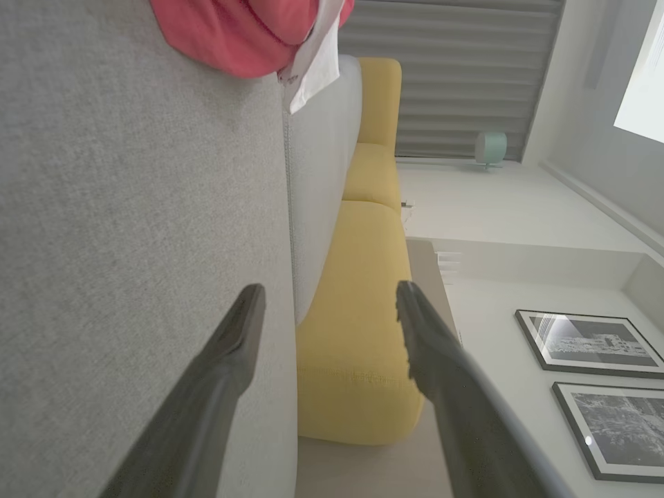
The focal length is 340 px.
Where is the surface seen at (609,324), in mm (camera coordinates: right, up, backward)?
(1527, -412, -1810)

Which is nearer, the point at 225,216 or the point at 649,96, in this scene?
the point at 225,216

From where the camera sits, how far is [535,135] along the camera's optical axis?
3545 millimetres

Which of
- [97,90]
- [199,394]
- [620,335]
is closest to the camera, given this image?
[199,394]

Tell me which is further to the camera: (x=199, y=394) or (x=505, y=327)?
(x=505, y=327)

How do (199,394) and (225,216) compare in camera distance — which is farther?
(225,216)

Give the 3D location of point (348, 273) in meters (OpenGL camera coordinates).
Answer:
(0.056, -0.085, -1.166)

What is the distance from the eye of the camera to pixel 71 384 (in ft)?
0.42

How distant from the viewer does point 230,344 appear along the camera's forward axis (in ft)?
0.26

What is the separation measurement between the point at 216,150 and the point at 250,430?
10.03 inches

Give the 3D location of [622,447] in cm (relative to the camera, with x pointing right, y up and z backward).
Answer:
(109.7, -74.9, -119.6)

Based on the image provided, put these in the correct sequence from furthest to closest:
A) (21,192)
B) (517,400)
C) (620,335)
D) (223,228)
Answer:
1. (620,335)
2. (517,400)
3. (223,228)
4. (21,192)

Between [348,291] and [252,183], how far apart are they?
0.82 meters

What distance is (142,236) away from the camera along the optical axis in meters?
0.16

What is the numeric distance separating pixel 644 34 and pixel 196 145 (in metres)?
3.69

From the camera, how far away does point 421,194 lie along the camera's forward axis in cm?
277.7

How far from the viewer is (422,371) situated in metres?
0.08

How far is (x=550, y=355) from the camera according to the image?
1.59m

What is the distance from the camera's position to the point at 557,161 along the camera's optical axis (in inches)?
136.89

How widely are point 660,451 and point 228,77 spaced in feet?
6.05

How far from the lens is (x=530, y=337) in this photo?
67.84 inches

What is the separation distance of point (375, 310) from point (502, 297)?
139.7cm

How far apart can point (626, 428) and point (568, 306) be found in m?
0.85
